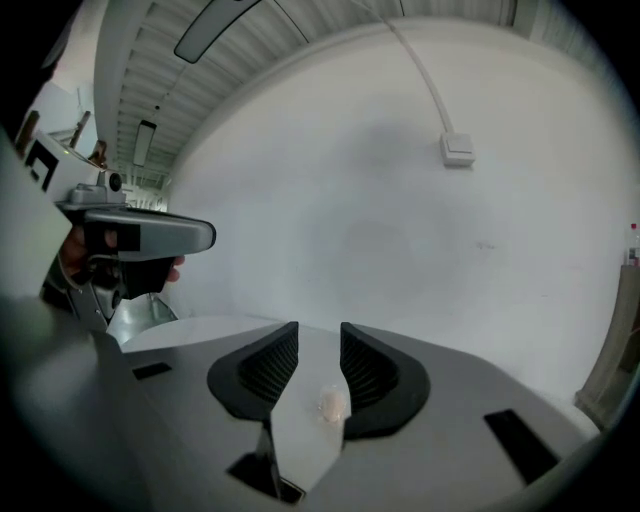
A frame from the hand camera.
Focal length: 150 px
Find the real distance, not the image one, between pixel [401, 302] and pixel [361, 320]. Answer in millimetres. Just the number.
136

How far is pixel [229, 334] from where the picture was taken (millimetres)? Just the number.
447

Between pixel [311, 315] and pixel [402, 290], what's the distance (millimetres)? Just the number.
324

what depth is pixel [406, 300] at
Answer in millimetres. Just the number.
383

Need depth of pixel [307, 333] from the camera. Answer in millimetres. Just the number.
501

